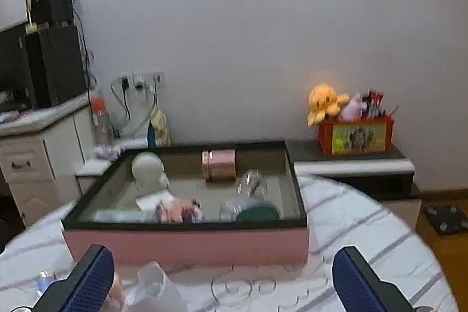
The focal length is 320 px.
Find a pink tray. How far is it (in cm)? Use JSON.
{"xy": [186, 247], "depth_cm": 31.9}
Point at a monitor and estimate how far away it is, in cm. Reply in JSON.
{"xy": [0, 68], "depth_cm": 134.4}
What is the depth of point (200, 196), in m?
0.46
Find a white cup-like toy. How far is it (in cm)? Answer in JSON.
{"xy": [153, 301], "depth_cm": 23.3}
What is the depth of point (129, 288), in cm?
30.0
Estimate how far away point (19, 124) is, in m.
1.05
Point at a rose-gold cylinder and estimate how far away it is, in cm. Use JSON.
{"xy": [218, 164], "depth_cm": 47.9}
